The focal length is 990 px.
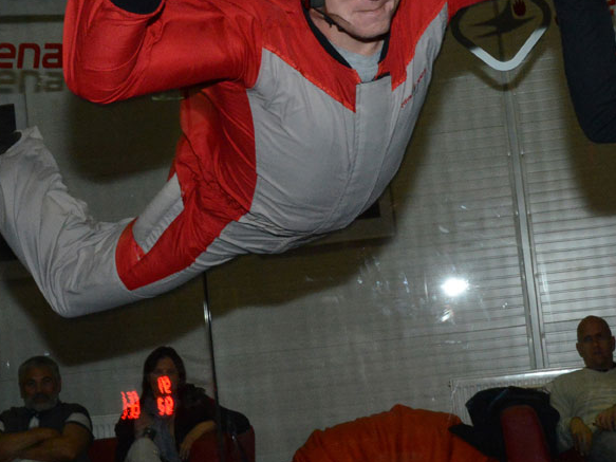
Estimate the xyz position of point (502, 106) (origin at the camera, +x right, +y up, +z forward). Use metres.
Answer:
(0.72, 0.46, 3.65)

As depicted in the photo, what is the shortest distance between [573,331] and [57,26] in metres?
2.24

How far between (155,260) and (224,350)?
731mm

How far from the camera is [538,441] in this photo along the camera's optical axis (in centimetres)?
358

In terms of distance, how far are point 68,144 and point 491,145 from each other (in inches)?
62.1

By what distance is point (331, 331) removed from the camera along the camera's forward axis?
3635 millimetres

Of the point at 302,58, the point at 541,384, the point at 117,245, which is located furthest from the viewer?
the point at 541,384

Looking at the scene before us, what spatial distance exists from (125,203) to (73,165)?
9.7 inches

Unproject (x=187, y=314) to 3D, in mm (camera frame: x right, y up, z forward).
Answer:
(-432, -297, 3593)

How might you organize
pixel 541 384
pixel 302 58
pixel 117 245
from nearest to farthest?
1. pixel 302 58
2. pixel 117 245
3. pixel 541 384

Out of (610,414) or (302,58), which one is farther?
(610,414)

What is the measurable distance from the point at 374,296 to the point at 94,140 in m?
1.19

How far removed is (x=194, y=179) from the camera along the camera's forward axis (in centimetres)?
283

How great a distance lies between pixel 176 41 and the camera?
6.94ft

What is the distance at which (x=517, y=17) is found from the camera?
369 centimetres

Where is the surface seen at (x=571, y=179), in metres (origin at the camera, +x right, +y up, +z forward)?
(0.97, 0.19, 3.65)

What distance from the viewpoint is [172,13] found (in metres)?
2.15

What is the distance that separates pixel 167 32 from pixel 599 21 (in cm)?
89

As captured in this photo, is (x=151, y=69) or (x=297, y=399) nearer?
(x=151, y=69)

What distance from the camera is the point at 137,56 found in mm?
2021

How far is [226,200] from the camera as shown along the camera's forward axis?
9.07 ft

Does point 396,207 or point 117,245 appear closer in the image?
point 117,245

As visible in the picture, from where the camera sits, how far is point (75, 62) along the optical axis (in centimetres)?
199
